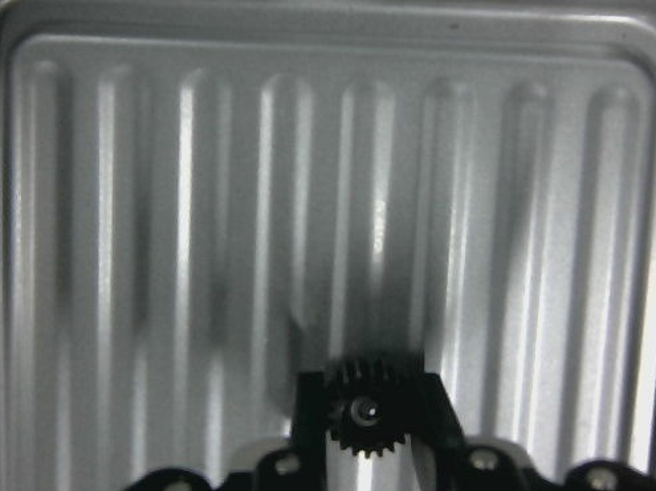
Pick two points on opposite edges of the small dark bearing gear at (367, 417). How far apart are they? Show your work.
Actual span ≈ 2.2 cm
Edge pixels: (365, 360), (369, 455)
Span in the image = √((369 − 365)² + (455 − 360)²) = 95 px
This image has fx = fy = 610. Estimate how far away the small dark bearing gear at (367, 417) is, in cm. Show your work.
Distance = focal length × actual span ÷ span in the image = 610 × 2.2 ÷ 95 = 14.1 cm
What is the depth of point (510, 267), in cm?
15.2
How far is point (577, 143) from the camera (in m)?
0.149
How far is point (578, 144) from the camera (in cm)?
14.9
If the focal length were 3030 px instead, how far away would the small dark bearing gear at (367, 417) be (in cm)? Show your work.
Distance = focal length × actual span ÷ span in the image = 3030 × 2.2 ÷ 95 = 70.2 cm
